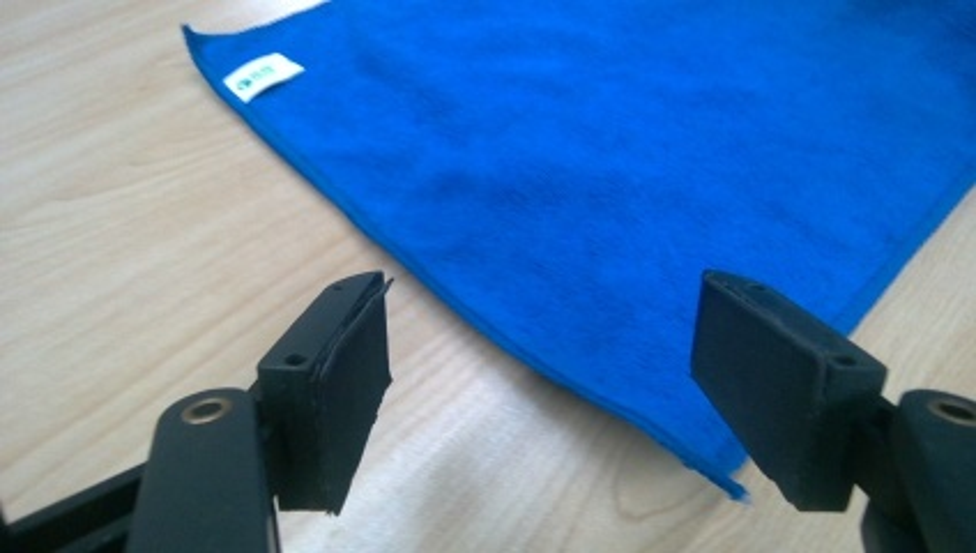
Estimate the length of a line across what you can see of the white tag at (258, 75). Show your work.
Real size ≈ 3.2 cm
Edge pixels: (231, 90), (288, 60)
Apparent size = √((288 - 231)² + (90 - 60)²) = 64 px
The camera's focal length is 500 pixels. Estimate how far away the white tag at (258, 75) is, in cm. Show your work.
Distance from the camera = focal length · real size / apparent size = 500 · 3.2 / 64 = 25.0 cm
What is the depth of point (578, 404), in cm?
15.1
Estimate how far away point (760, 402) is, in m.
0.081
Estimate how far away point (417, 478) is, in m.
0.141
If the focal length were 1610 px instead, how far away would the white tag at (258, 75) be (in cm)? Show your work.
Distance from the camera = focal length · real size / apparent size = 1610 · 3.2 / 64 = 80.5 cm
